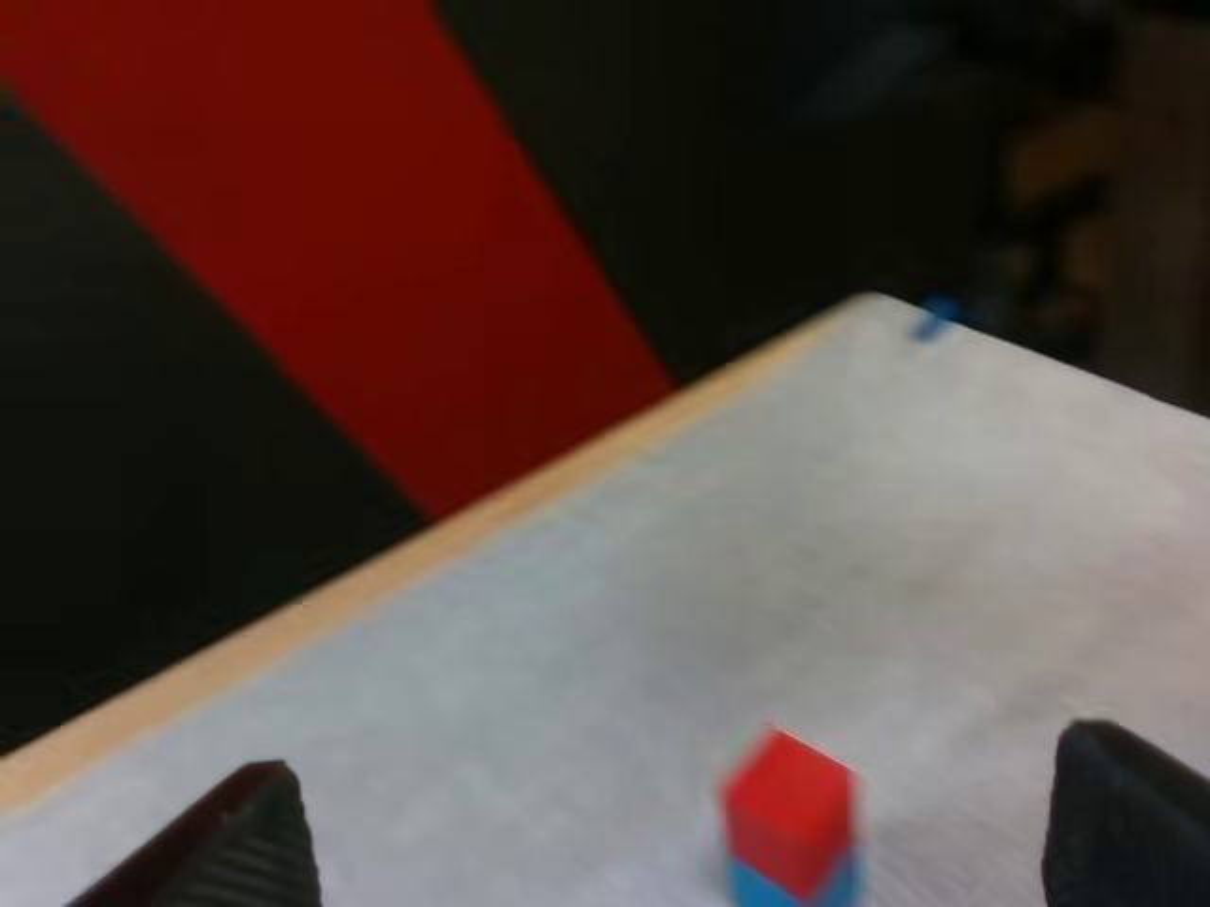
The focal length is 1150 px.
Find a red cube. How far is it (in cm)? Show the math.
Pixel: (789, 804)
Edge pixels: (756, 870), (829, 758)
Size in the image = √((829 − 756)² + (870 − 758)²) = 134 px
Physical size ≈ 5.4 cm
Depth = focal length × physical size / size in the image = 1150 × 5.4 / 134 = 46.3 cm
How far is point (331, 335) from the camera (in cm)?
98.4
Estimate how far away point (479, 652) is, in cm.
64.5
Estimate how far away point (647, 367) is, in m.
1.224
